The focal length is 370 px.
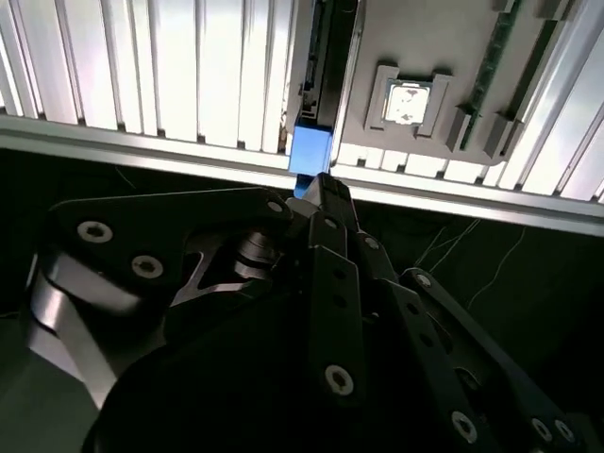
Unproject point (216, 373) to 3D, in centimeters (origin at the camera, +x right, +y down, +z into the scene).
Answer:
(-1.5, 2.6, 6.5)

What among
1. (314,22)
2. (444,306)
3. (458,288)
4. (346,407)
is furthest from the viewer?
(458,288)

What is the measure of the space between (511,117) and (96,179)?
1398 millimetres

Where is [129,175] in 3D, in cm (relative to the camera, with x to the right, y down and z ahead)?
(-61.6, -17.9, 133.9)

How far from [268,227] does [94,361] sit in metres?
0.055

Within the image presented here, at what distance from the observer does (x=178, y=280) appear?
7.4cm

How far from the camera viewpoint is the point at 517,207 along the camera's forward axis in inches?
15.23

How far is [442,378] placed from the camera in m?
0.076

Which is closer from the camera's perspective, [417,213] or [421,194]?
[421,194]

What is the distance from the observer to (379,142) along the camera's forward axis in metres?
0.349

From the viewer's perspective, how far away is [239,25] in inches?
12.25

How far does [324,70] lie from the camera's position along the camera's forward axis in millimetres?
181

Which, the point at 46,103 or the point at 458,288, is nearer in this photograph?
the point at 46,103

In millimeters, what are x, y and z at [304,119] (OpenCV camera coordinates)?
(2, -55, 194)

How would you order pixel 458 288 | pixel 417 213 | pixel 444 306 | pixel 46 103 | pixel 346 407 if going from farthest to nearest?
1. pixel 458 288
2. pixel 417 213
3. pixel 46 103
4. pixel 444 306
5. pixel 346 407

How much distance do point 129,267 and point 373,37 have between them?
29.7 centimetres

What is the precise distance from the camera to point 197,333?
0.071 metres

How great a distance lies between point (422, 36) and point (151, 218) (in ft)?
0.968

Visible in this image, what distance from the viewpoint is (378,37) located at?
0.302 metres

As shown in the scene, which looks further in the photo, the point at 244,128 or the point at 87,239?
the point at 244,128

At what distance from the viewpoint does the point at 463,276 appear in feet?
4.917

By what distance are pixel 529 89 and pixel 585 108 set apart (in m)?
0.067

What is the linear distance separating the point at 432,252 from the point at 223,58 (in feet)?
4.208
